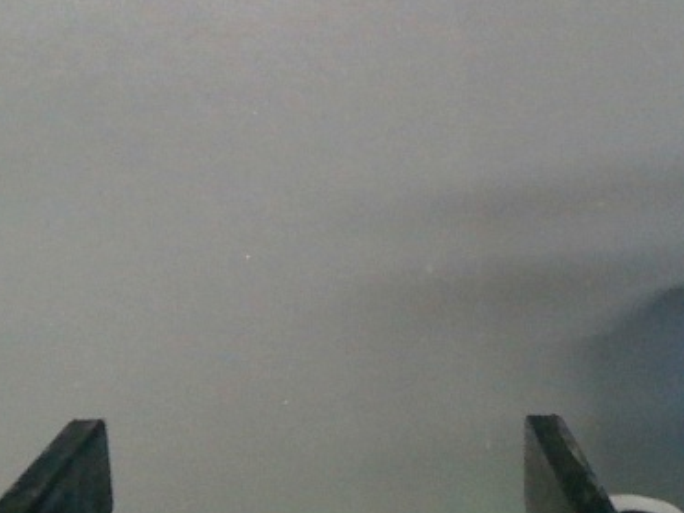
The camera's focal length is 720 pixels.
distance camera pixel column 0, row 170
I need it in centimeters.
61.1 centimeters
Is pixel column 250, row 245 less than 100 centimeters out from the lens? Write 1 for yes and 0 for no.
1
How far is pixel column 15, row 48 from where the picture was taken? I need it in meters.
0.578 meters
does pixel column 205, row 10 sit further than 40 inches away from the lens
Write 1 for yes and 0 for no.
0
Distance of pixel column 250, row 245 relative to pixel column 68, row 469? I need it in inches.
19.3 inches
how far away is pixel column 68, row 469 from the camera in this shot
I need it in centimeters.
13.6 centimeters
